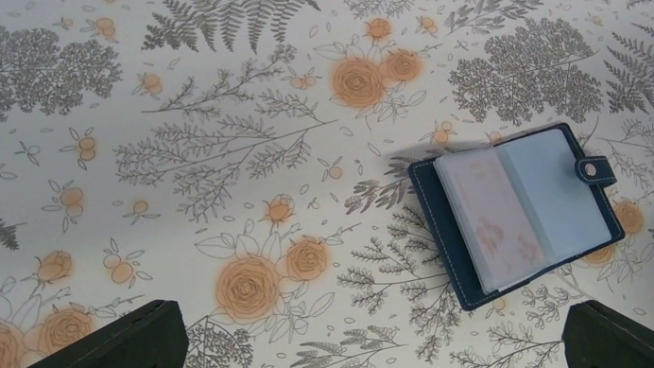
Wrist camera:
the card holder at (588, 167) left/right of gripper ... right
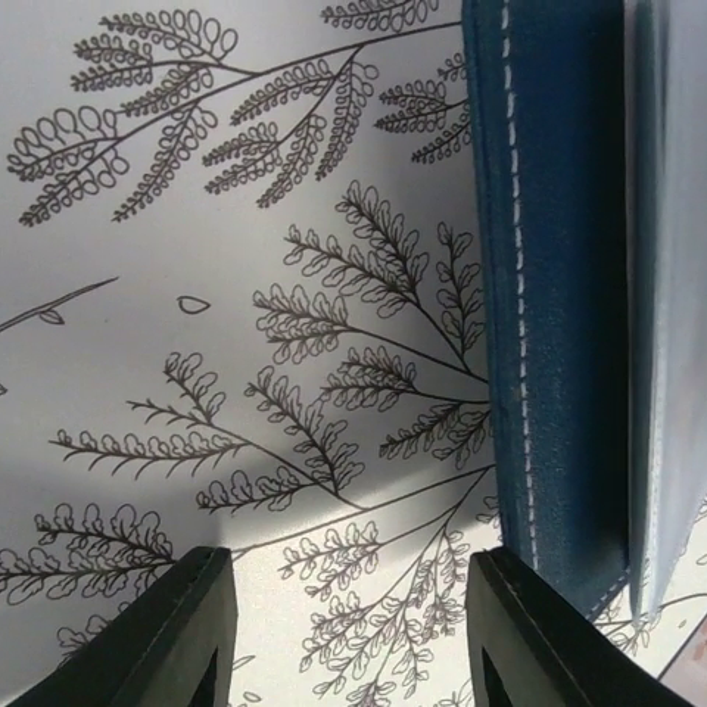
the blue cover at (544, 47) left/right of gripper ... right
